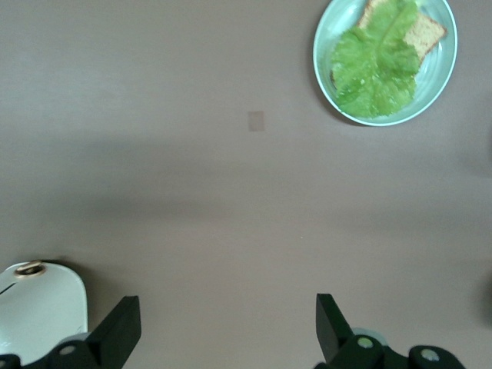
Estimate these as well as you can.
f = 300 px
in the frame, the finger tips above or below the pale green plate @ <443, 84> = below
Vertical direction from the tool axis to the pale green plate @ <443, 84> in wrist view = up
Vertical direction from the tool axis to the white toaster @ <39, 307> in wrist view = down
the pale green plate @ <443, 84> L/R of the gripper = right
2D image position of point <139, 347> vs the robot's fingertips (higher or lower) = lower
